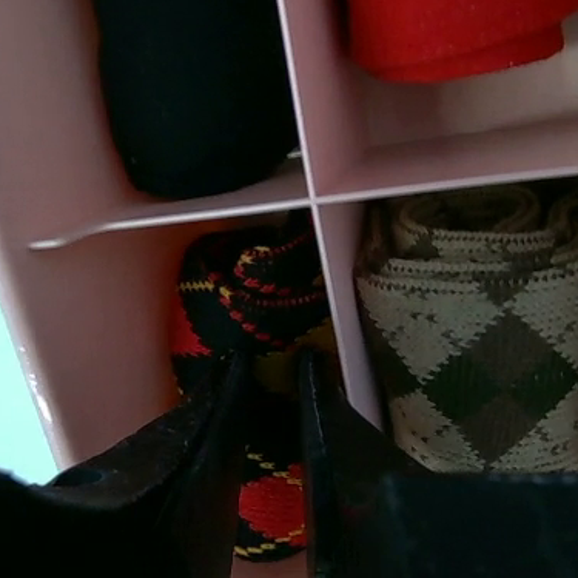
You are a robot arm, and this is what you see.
If I wanted my jaws lined up with the plain black roll at pixel (x=194, y=76), how far would I slide sideways?
1.6 centimeters left

The pink divided box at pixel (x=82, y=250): left or right of the hand?
left

Does the plain red roll at pixel (x=447, y=2) lie closer than 4.6 centimeters to the tips of the claw?
no

How far ahead along the tool axis is the plain black roll at pixel (x=194, y=76) from the TCP?
3.7 centimeters

How far ahead along the tool axis is the pink divided box from the TCP?
1.3 centimeters

